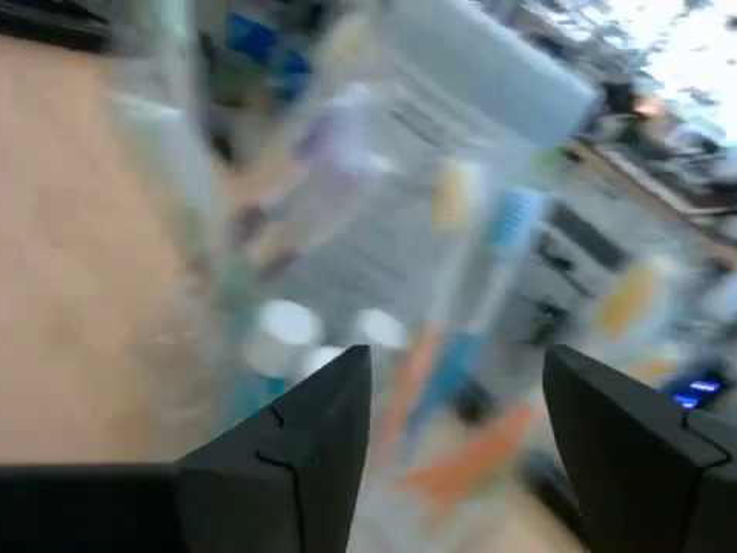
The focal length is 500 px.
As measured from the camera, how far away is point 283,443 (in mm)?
64

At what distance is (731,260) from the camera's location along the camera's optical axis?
1.977 m

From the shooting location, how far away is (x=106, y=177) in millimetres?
353

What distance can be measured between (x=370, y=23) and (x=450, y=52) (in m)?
0.048

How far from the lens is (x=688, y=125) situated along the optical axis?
9.711 feet

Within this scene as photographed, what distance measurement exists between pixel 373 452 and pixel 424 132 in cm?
13.0

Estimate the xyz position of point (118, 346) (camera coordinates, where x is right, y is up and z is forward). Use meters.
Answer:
(-0.124, -0.035, 0.257)

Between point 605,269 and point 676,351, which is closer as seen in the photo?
point 676,351

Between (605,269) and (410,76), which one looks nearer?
(410,76)

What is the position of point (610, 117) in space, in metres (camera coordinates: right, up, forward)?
(1.251, 0.823, 2.458)

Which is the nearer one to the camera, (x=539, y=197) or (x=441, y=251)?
(x=539, y=197)

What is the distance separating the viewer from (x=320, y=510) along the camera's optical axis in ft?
0.228

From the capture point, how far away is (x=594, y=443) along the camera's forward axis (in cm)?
7.9

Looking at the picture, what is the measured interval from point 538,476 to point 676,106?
348.4 centimetres

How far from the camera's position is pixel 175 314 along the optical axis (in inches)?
11.39

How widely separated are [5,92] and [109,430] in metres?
0.287

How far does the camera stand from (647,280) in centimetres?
16.0

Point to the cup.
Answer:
(455, 417)
